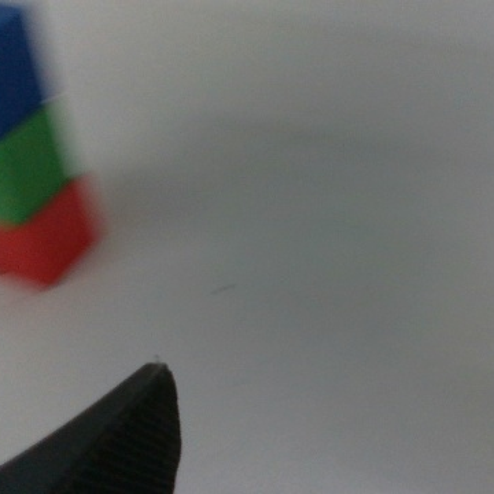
**Question:** How much lateral travel brings the tool tip in line with the green cube?
[A] left: 0.176 m [B] right: 0.176 m
**Answer:** A

